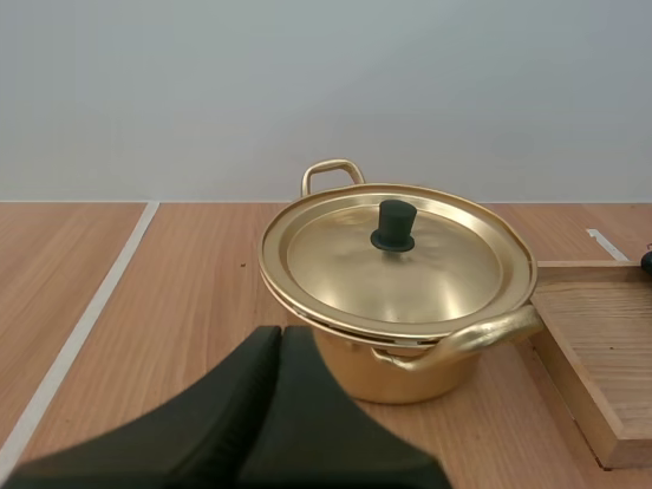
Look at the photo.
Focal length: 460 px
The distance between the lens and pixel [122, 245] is 41.7 cm.
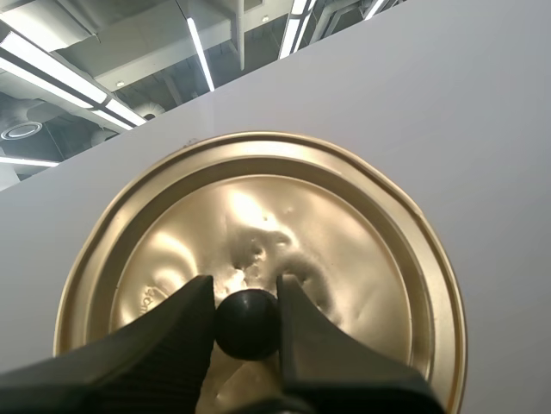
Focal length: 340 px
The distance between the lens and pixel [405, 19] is 25.7 cm.
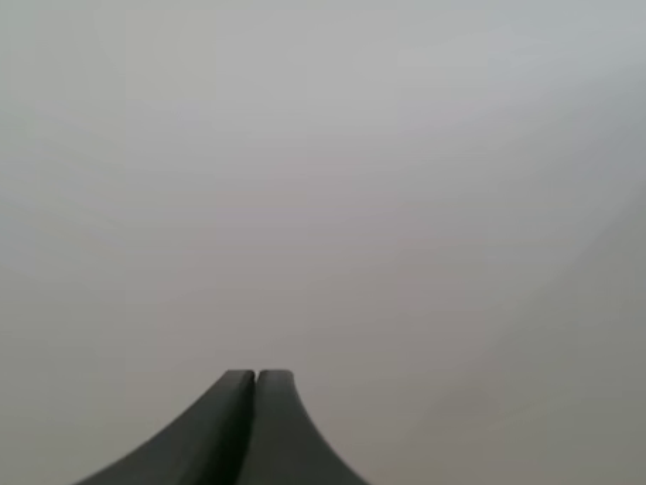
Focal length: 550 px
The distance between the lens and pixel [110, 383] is 52.0 cm.
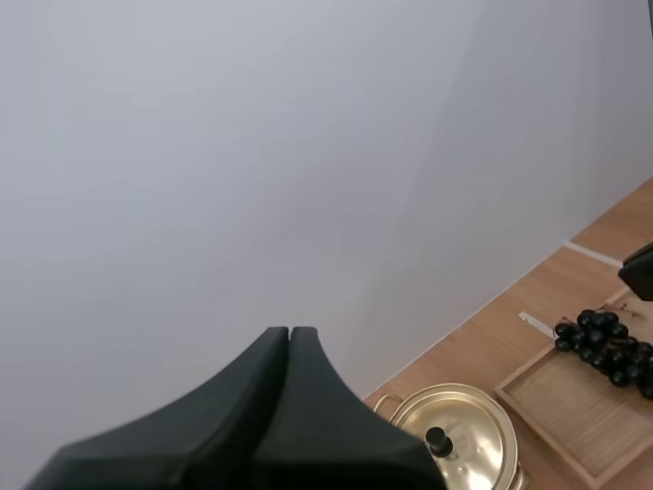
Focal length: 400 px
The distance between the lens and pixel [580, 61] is 58.3 cm.
